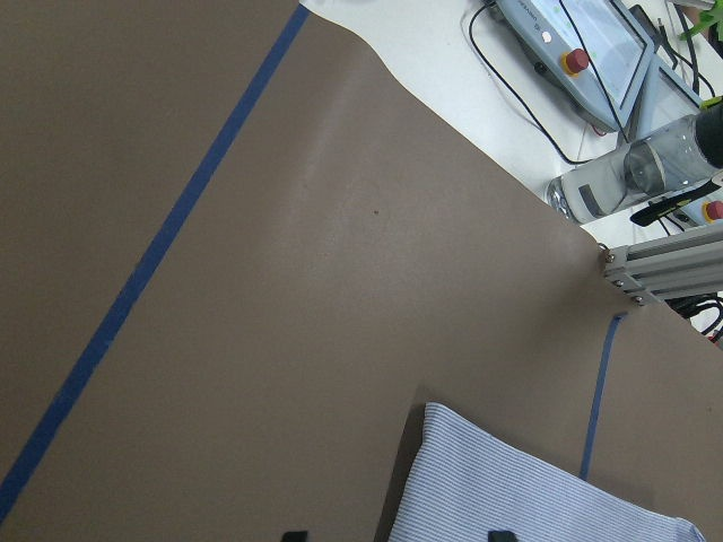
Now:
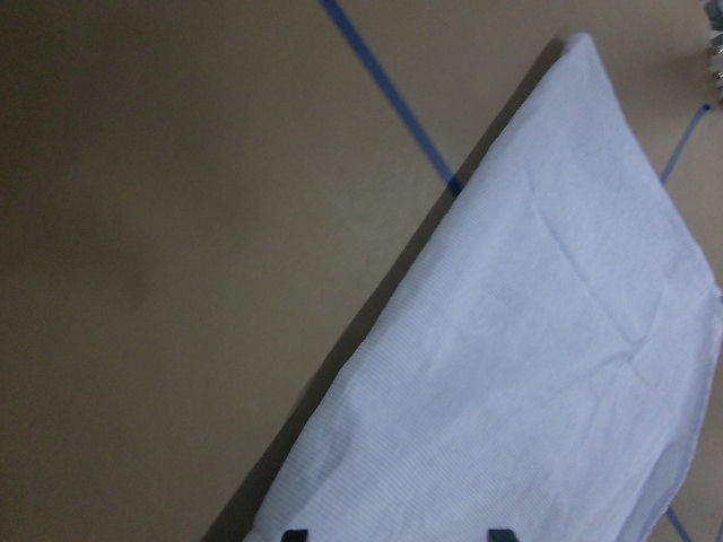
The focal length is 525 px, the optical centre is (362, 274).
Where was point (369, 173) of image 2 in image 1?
out of view
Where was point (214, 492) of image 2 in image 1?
out of view
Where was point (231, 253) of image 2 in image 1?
out of view
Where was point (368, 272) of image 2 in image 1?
out of view
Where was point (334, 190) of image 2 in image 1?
out of view
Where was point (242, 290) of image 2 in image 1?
out of view
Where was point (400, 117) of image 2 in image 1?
out of view
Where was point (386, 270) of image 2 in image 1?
out of view
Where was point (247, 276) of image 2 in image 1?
out of view
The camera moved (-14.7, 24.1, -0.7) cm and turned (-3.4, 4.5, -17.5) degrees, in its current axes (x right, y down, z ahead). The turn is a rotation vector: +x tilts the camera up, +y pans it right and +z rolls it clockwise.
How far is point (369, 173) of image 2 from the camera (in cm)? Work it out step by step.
Same point in image 1: out of view, so can't triangulate
Depth ≈ 30.5 cm
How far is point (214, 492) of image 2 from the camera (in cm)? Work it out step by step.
Same point in image 1: out of view, so can't triangulate
Depth ≈ 25.3 cm
